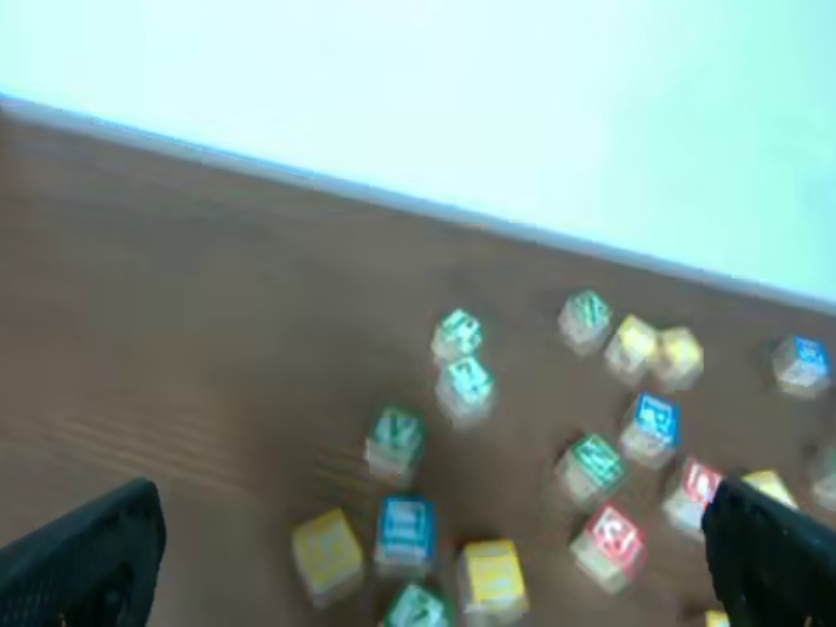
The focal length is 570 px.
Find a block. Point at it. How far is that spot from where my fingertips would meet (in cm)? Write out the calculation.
Where the fingertips would meet: at (423, 514), depth ≈ 9.5 cm
Block: at (326, 546), depth ≈ 31.6 cm
Forward = object depth − fingertip depth = 31.6 − 9.5 = 22.1 cm
Right of the fingertips ≈ -5.7 cm
Down from the fingertips ≈ 9.6 cm
Straight-line distance = √(forward² + right² + down²) = √(22.1² + (-5.7)² + 9.6²) = 24.8 cm
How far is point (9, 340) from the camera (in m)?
0.40
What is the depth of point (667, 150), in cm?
51.1
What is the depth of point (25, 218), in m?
0.48
